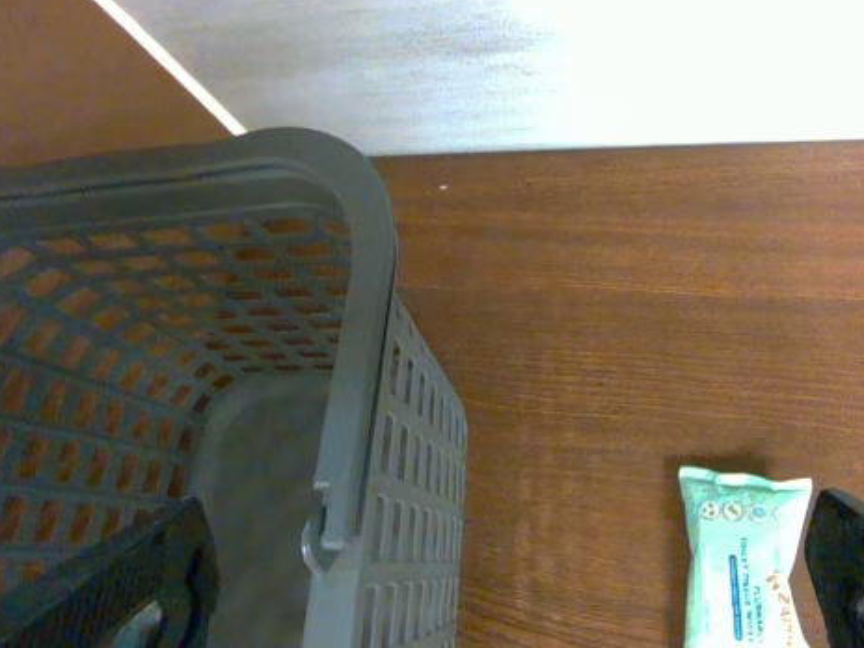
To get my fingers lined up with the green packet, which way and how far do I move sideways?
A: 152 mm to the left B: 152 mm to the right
B
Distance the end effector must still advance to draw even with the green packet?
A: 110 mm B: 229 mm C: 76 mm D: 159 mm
B
